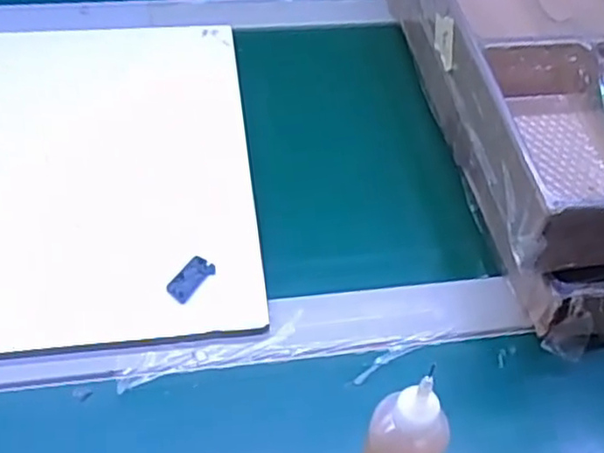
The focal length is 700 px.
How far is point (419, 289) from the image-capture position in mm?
463

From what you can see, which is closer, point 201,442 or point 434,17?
point 201,442

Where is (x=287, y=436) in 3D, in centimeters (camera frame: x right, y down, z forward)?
(-0.8, 11.8, 39.3)

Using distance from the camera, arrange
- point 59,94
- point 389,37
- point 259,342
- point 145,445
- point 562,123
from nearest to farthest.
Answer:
point 145,445 → point 259,342 → point 562,123 → point 59,94 → point 389,37

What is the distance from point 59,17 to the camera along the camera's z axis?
61.3 centimetres

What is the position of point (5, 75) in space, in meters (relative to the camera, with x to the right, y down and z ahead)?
(-0.235, -0.120, 0.559)

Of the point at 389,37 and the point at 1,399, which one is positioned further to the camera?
the point at 389,37

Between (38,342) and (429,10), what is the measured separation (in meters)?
0.369

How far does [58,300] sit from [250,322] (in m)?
0.120

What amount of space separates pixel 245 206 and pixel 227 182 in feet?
0.095

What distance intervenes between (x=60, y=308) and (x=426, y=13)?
349 millimetres

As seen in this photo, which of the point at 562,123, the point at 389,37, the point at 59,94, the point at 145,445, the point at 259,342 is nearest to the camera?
the point at 145,445

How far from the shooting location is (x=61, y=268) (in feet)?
1.464

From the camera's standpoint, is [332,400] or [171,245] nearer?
[332,400]

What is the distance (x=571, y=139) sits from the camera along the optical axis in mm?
481

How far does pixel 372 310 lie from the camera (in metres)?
0.451

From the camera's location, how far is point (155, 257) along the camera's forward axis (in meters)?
0.454

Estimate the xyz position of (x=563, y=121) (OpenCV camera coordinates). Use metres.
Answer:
(0.185, -0.074, 0.492)

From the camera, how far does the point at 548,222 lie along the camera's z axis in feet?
1.257

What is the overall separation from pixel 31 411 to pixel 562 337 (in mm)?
311

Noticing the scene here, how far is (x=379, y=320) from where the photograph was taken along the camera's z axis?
446 millimetres

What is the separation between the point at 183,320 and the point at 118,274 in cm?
5.4

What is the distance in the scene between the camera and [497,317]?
442mm
